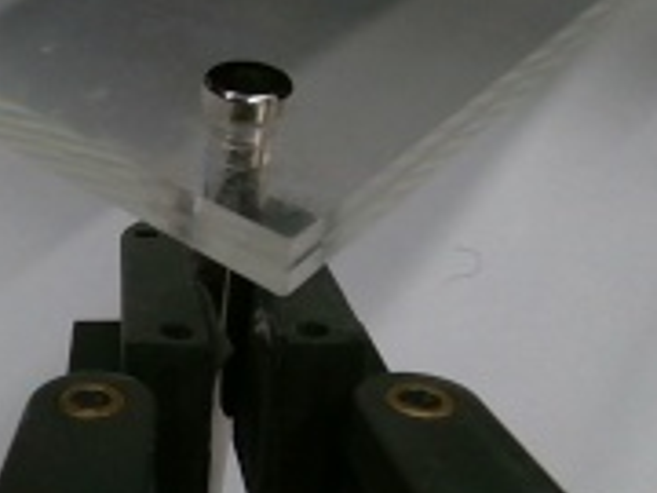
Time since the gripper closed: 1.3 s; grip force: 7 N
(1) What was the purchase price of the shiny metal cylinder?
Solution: The price of the metal cylinder cannot be determined from the photo.
(2) Tell me: the point at (253, 136) or the point at (552, 319), which is nearer the camera?
Solution: The point at (253, 136).
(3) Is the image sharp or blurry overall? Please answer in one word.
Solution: Blurry
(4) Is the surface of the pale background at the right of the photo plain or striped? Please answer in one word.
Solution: Plain
(5) What's the distance to the metal stud at (246, 118) from the camera position? [centimetres]
Solution: Approx. 8.6 cm.
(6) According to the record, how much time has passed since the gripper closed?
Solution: 1.3 s
